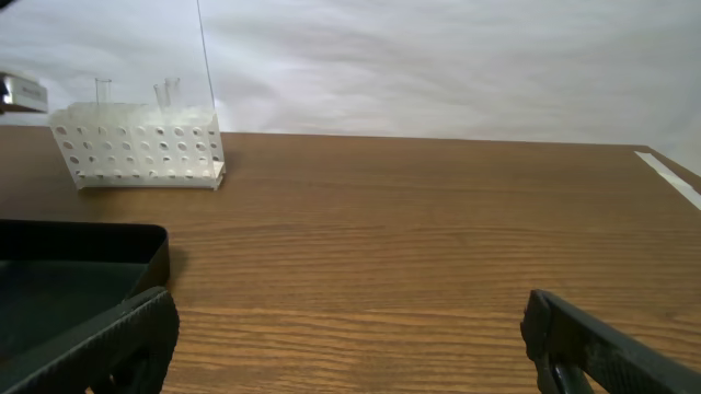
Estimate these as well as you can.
Give the horizontal offset in the image from the fingertips to the white perforated rack near (x=138, y=148). [centimetres] Count right as positive.
-26.1
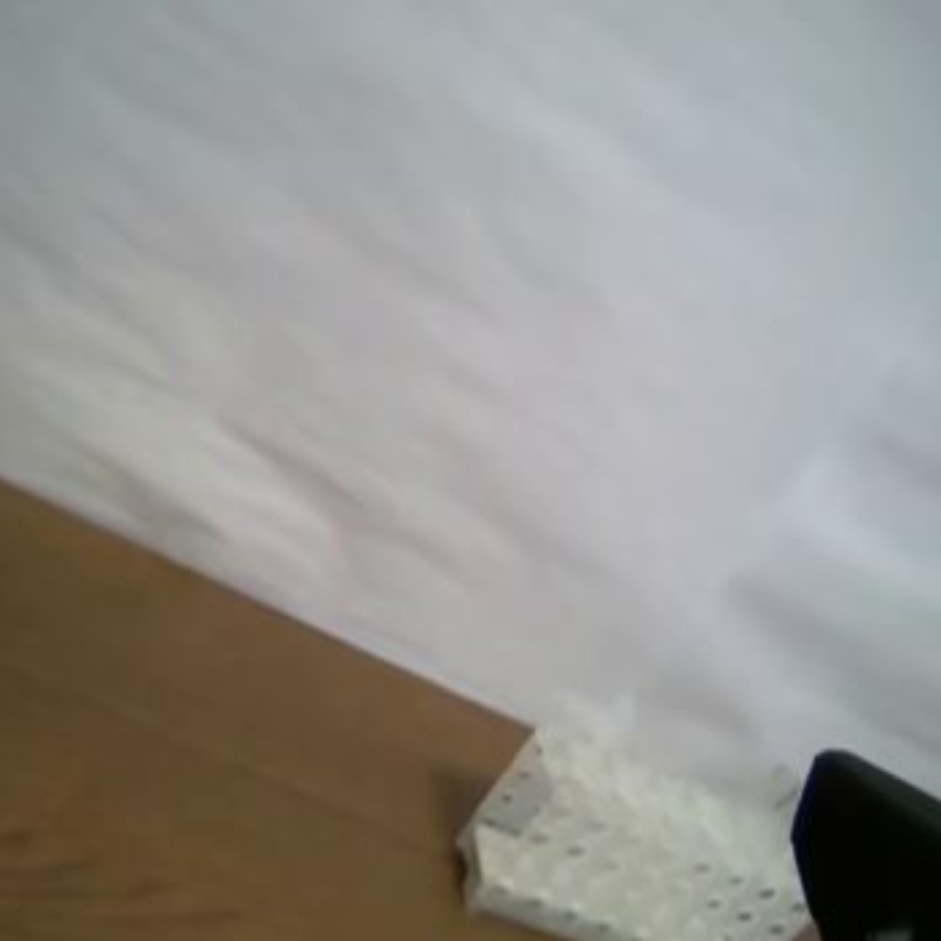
Give the horizontal offset in the image from the fingertips to the rack near (x=641, y=848). [centimetres] Count right as positive.
12.5
